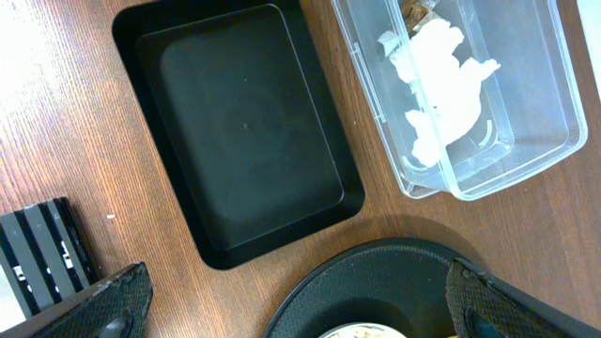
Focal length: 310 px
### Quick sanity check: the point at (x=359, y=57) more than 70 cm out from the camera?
No

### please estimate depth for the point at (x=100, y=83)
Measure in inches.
It's about 12.2 in away.

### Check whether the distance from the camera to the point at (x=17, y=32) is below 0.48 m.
Yes

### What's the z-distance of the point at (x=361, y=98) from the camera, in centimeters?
Roughly 38.1 cm.

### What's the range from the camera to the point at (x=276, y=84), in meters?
It's 0.355 m away.

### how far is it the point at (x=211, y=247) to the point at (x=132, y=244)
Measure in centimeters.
~8.1 cm

